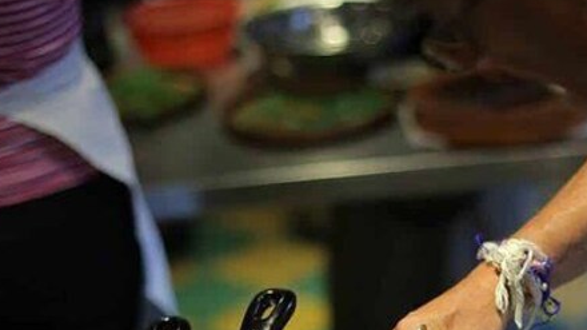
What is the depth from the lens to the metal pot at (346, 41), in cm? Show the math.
Opposite edges: (246, 37), (427, 20)
Physical size parallel to the image plane ≈ 31.9 cm
Apparent size = √((427 − 246)² + (37 − 20)²) = 182 px
Focal length ≈ 1370 px
Distance = focal length × physical size ÷ apparent size = 1370 × 31.9 ÷ 182 = 240.1 cm
